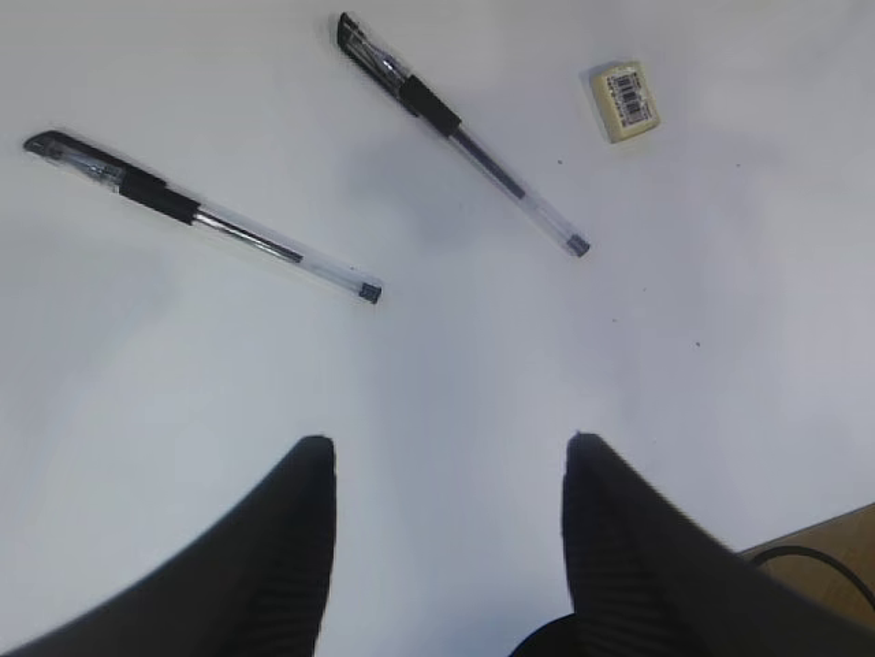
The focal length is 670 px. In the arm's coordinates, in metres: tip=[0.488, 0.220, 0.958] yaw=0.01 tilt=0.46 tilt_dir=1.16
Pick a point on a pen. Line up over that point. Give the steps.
Pen: pixel (56, 147)
Spot straight below the gripper: (363, 397)
Error right in the picture ≈ -0.123 m
Error up in the picture ≈ 0.100 m
Picture right, in the arm's axes = (cos(yaw), sin(yaw)) = (cos(0.01), sin(0.01)) = (1.000, 0.010)
Picture up, in the arm's axes = (-sin(yaw), cos(yaw)) = (-0.010, 1.000)
Move = error right × picture right + error up × picture up = -0.123 × (1.000, 0.010) + 0.100 × (-0.010, 1.000) = (-0.124, 0.099) m
New position = tip + move = (0.488, 0.220) + (-0.124, 0.099) = (0.364, 0.319) m
Length of the move = √((-0.124)² + 0.099²) = 0.159 m
Lined up to begin with (within 0.02 m)? 0.159 ≥ 0.02, so no
